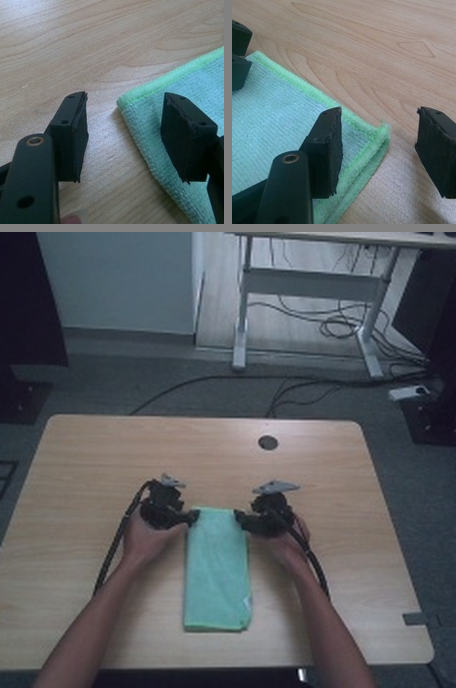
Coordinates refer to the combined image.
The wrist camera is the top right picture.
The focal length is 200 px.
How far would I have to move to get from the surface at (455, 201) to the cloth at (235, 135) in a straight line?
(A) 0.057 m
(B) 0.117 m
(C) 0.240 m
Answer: B
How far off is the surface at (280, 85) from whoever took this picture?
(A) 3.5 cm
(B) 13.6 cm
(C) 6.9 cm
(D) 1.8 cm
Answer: B
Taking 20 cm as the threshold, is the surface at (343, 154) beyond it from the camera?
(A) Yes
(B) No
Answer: B
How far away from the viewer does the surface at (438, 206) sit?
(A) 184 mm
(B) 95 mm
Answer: B
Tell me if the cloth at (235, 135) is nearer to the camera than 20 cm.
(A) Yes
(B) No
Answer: A
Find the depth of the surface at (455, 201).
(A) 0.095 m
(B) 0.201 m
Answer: A
